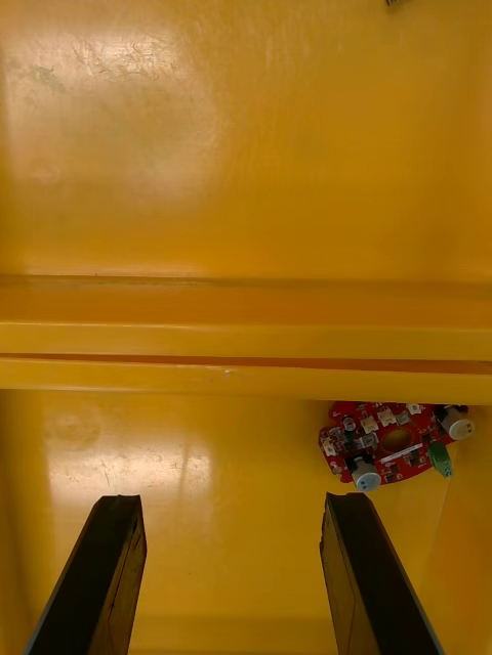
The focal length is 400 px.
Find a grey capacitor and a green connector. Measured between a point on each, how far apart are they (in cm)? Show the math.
Grey capacitor: at (364, 476), depth ≈ 24.3 cm
Green connector: at (438, 453), depth ≈ 25.2 cm
Difference in the image plane ≈ 5.1 cm
Depth difference = 25.2 − 24.3 = 0.9 cm
Total distance = √(difference in the image plane² + depth difference²) = √(5.1² + 0.9²) = 5.2 cm
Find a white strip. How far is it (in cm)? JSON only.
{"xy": [384, 461], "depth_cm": 25.8}
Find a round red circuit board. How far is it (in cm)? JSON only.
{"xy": [399, 442], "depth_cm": 25.7}
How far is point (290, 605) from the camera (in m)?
0.308
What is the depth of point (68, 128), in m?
0.204
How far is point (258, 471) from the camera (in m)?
0.269
